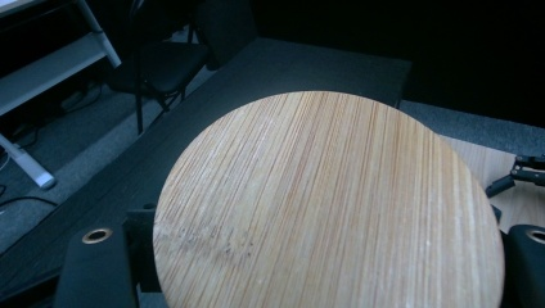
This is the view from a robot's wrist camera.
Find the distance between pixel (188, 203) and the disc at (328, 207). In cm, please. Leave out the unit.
3

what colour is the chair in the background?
The chair is black.

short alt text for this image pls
Round wooden board near dark gripper

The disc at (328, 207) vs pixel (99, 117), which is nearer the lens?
disc at (328, 207)

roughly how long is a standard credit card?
A standard credit card is about 8.6 cm long.

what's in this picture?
A round board with striped wood grain fills the middle of a wrist-camera view, with dark gripper parts at the edges and a black chair and carpeted floor behind.

